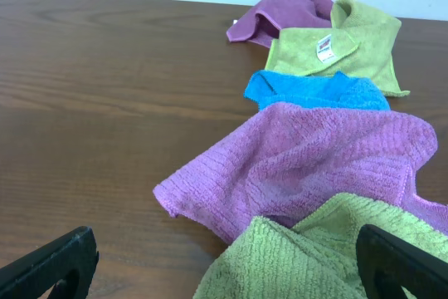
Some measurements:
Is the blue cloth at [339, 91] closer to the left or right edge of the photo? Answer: Right.
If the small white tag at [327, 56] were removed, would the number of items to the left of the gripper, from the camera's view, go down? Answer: No.
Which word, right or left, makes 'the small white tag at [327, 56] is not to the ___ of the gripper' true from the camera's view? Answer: Left.
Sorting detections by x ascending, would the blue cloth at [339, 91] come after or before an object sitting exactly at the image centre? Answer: After.
